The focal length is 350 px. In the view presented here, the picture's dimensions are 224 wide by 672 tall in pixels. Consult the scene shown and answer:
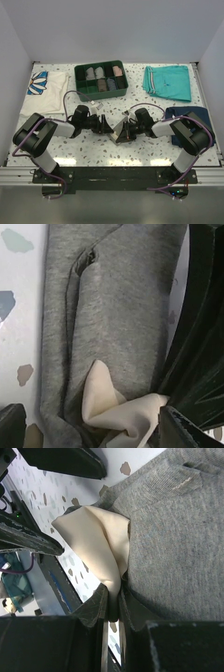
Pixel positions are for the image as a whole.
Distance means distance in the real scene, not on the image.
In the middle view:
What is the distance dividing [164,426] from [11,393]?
2.58 inches

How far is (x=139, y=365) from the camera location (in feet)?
0.64

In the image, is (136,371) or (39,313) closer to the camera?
(39,313)

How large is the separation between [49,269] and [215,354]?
8.8 centimetres

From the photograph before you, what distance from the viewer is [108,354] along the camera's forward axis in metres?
0.17

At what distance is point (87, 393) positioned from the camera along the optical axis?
0.16 meters

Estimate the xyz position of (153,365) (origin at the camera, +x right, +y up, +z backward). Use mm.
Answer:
(24, -17, -204)

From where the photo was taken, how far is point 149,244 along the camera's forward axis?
0.21m

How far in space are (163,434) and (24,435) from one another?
0.06 meters

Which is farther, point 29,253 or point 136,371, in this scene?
point 136,371

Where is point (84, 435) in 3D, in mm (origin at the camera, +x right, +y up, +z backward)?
(-13, -46, -160)

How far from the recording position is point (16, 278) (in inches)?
6.01

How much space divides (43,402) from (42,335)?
0.100 ft

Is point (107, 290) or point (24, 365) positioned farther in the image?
point (107, 290)

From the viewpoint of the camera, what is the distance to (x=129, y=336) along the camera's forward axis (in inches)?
7.49

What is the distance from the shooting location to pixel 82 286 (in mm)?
166

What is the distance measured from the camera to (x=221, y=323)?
0.551 ft

